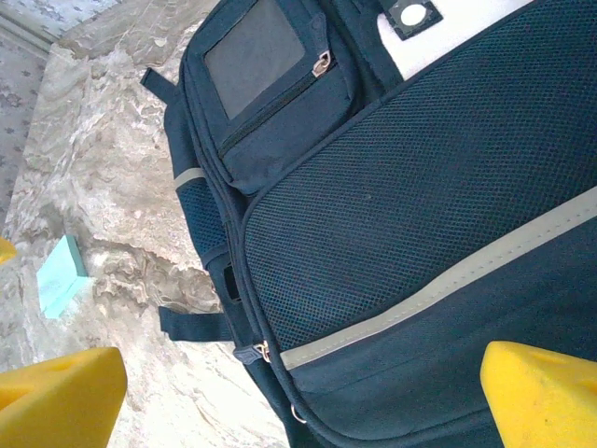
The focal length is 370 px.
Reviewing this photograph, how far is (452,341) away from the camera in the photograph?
15.3 centimetres

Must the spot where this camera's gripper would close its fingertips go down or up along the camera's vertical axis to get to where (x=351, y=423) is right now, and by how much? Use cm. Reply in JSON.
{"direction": "down", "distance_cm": 5.7}

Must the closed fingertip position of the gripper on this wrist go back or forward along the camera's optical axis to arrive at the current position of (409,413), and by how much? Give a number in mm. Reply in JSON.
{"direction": "forward", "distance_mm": 62}

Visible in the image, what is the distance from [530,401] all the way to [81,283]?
1.594ft

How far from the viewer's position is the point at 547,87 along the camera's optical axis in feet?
0.536

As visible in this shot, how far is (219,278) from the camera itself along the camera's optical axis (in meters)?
0.273

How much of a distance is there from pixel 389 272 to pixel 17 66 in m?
0.796

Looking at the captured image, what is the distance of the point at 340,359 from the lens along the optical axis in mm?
172

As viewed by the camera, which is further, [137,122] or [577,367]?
[137,122]

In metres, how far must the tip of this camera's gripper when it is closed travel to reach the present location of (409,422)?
0.091

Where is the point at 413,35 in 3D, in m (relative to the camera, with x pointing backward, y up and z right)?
(-0.209, 0.110, 0.066)

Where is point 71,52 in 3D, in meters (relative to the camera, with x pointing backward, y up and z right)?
(-0.615, 0.293, -0.390)

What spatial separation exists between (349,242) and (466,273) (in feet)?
0.197

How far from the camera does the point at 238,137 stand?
26.5 centimetres

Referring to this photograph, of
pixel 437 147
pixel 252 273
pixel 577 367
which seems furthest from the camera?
pixel 252 273

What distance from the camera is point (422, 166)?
0.181m

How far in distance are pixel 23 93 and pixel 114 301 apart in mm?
515

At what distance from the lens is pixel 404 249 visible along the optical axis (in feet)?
0.580

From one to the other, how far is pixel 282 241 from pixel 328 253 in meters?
0.031

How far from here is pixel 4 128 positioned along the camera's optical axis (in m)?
0.643

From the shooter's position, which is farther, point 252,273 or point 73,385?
point 252,273

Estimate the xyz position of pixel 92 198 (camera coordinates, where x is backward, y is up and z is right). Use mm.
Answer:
(-476, 34, -273)

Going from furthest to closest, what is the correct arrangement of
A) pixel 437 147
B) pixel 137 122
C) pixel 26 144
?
1. pixel 26 144
2. pixel 137 122
3. pixel 437 147

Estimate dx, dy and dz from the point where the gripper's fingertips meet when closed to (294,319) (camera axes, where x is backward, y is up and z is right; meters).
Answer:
(-0.105, -0.016, -0.004)

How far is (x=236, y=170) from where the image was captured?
25.9 cm

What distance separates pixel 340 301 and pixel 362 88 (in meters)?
0.128

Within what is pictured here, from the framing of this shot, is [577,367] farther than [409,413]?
No
